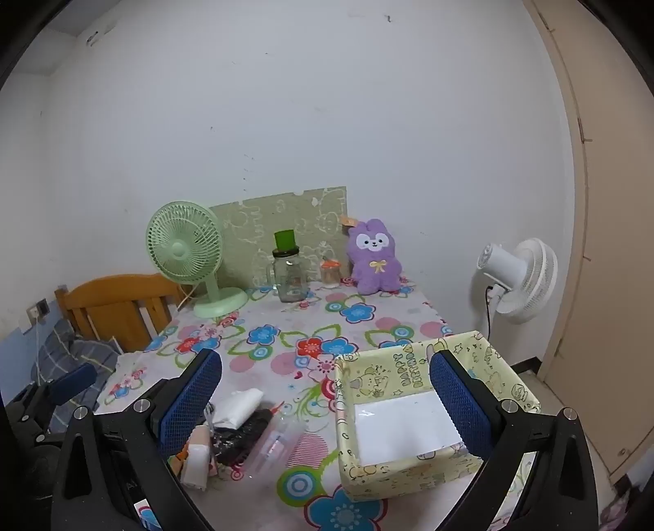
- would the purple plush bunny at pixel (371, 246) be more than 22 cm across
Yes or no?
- No
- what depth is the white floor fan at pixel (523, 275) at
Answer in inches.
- 23.5 in
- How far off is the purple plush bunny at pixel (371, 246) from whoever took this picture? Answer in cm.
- 67.1 cm
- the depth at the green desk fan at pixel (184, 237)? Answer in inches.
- 20.5 in
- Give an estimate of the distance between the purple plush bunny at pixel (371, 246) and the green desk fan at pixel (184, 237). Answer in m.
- 0.478 m
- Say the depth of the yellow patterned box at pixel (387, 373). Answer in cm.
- 29.8 cm
